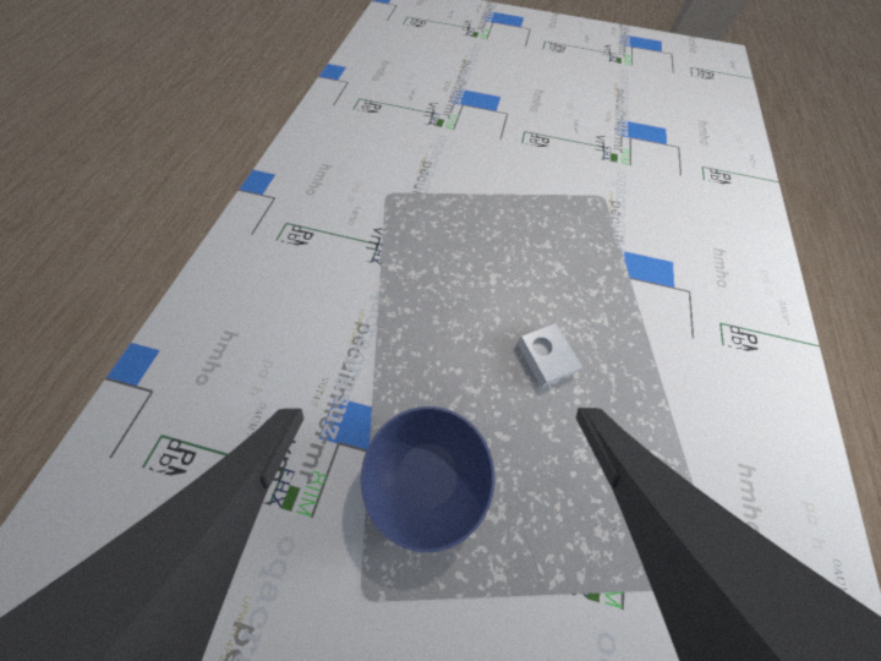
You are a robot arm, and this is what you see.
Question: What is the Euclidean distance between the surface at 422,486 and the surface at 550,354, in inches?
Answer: 8.9

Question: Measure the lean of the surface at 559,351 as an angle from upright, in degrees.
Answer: 90

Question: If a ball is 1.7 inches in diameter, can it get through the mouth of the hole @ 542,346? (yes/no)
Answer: no

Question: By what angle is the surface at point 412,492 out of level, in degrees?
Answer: 0

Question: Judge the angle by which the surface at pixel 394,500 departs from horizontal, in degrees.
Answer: 43

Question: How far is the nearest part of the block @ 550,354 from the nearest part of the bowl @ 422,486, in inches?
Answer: 4.7

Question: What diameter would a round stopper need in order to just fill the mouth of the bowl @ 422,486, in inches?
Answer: 5.1

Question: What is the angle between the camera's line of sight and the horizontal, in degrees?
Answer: 65

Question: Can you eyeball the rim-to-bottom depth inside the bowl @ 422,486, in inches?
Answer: 2.4

